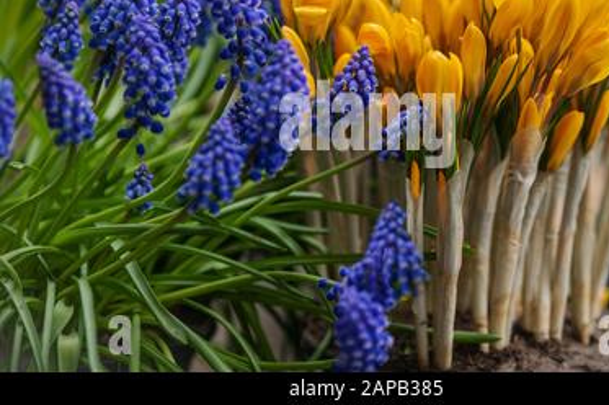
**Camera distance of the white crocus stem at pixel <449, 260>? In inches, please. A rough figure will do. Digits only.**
28

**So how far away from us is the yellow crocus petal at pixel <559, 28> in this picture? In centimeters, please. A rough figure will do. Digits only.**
69

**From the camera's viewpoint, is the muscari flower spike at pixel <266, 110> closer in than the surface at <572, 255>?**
yep

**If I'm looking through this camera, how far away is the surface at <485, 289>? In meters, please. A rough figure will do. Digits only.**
0.73

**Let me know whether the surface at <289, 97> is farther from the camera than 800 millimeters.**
nope

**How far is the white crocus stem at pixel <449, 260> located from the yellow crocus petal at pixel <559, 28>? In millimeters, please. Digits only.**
99

